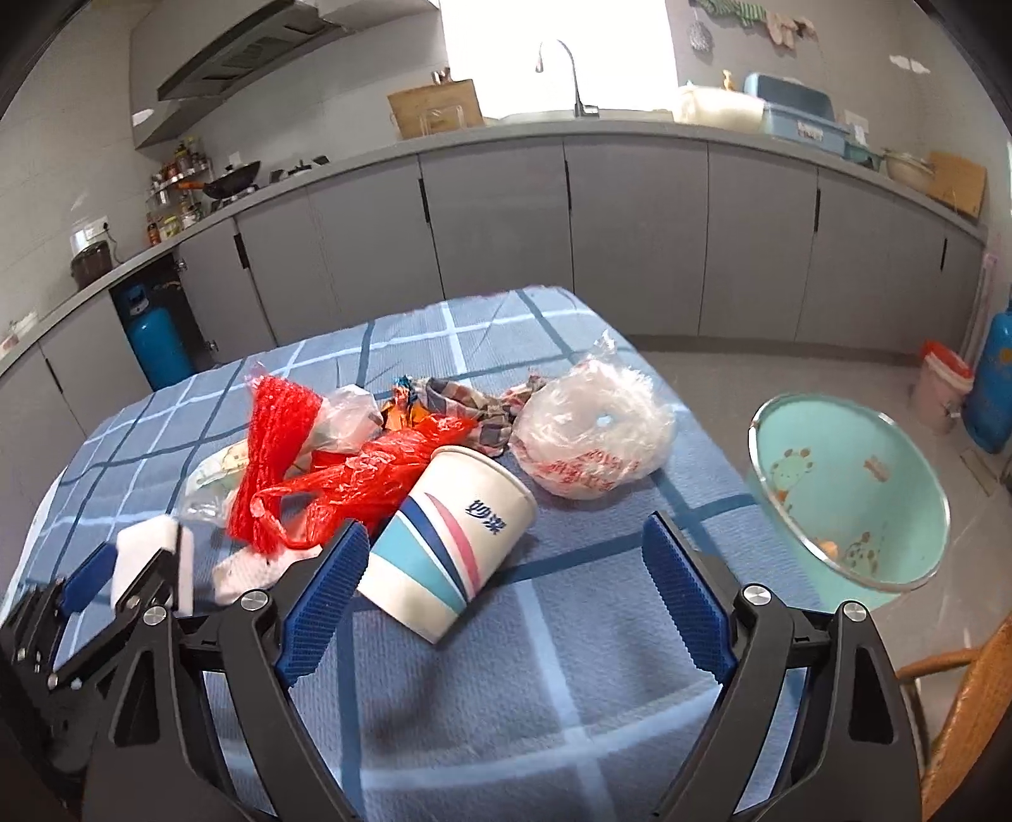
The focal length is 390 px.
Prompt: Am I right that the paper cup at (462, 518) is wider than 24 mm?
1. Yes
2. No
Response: 1

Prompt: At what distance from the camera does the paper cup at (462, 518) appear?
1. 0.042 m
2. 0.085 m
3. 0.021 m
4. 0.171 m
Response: 4

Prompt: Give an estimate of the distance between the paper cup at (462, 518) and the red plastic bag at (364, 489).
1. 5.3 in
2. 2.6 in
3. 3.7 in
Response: 2

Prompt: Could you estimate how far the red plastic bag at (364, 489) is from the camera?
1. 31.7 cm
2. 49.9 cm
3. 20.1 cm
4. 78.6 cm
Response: 3

